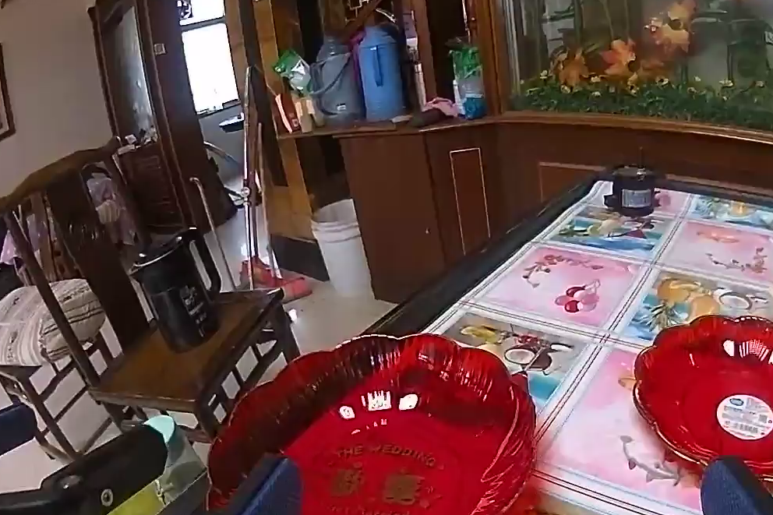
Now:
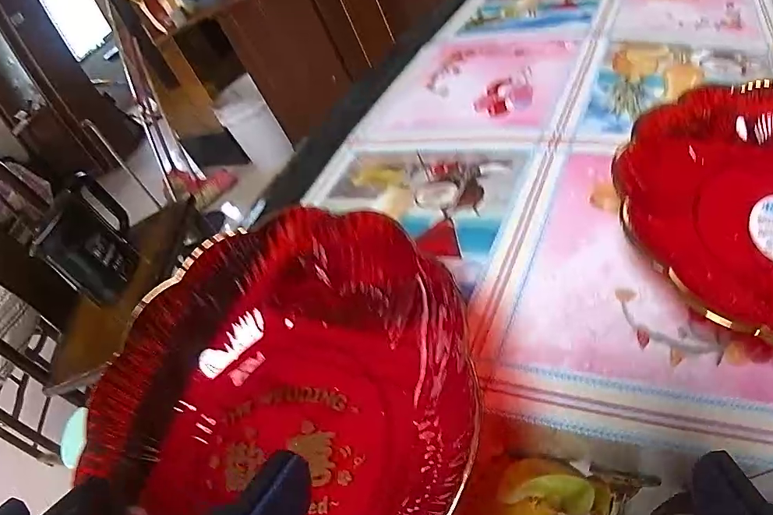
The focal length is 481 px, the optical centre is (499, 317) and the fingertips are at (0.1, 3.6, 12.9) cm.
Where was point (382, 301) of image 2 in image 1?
[478, 408]
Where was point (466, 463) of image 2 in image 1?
[510, 510]
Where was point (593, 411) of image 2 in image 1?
[592, 497]
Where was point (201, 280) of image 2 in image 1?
[352, 358]
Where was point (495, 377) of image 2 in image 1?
[536, 468]
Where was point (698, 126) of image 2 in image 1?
[699, 342]
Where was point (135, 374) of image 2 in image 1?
[277, 406]
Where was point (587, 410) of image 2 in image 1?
[589, 495]
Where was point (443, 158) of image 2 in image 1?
[528, 332]
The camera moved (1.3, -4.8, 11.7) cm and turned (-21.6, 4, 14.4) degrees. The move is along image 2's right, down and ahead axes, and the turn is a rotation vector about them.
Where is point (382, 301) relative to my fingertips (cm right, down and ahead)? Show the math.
Match in image 1: (478, 408)
Lens distortion: small
Corrected for the turn = (478, 408) rotated by (21.6, -4, -14.4) degrees = (445, 233)
Disparity in y = 233 − 301 = -68 px
Pixels from centre = 233 − 317 = -84 px
Depth = (focal length × move down − pixels from centre × move ahead) / disparity = (481 × (-4.8) − (-84) × 11.7) / (-68) = (-2308.8 − (-982.8)) / (-68) = -1326 / (-68) = 19.5 cm
Right of the camera = (x − centre x) × depth / focal length = (382 − 499) × 19.5 / 481 = -4.7 cm
Down from the camera = (y − centre y) × depth / focal length = (301 − 317) × 19.5 / 481 = -0.6 cm
From the fingertips = (right, down, depth) − fingertips = (-4.7, -0.6, 19.5) − (0.1, 3.6, 12.9) = (-4.8, -4.2, 6.6) cm
Would the fingertips close on that exact spot? no
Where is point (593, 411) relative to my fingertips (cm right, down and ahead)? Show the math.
Match in image 1: (592, 497)
Lens distortion: too large to triangulate
Depth by eye ≈ 17.1 cm
Right of the camera = (x − centre x) × depth / focal length = (593 − 499) × 17.1 / 481 = 3.3 cm
Down from the camera = (y − centre y) × depth / focal length = (411 − 317) × 17.1 / 481 = 3.3 cm
From the fingertips = (right, down, depth) − fingertips = (3.3, 3.3, 17.1) − (0.1, 3.6, 12.9) = (3.2, -0.3, 4.2) cm
Would the fingertips close on that exact spot? no
